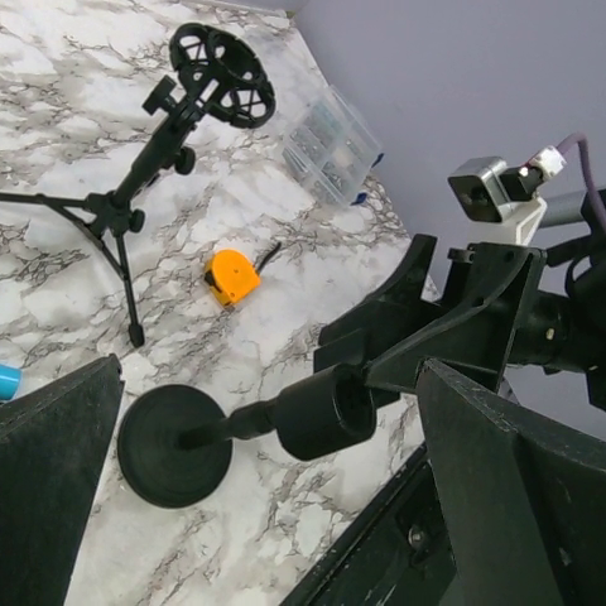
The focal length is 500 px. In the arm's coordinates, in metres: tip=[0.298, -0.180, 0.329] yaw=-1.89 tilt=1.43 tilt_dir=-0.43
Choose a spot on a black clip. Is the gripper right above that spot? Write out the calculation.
Black clip: pixel (323, 412)
Where the gripper would land: (22, 496)
Offset right in the picture ~ 0.083 m
Offset up in the picture ~ 0.020 m
Picture right, in the arm's axes = (cos(yaw), sin(yaw)) = (cos(-1.89), sin(-1.89)) = (-0.314, -0.949)
Picture up, in the arm's axes = (-sin(yaw), cos(yaw)) = (0.949, -0.314)
Move = offset right * picture right + offset up * picture up = 0.083 * (-0.314, -0.949) + 0.020 * (0.949, -0.314) = (-0.007, -0.085) m
New position = tip + move = (0.298, -0.180) + (-0.007, -0.085) = (0.291, -0.265) m
Distance to move = sqrt((-0.007)**2 + (-0.085)**2) = 0.085 m
Lined up (within 0.02 m)? 0.085 >= 0.02, so no
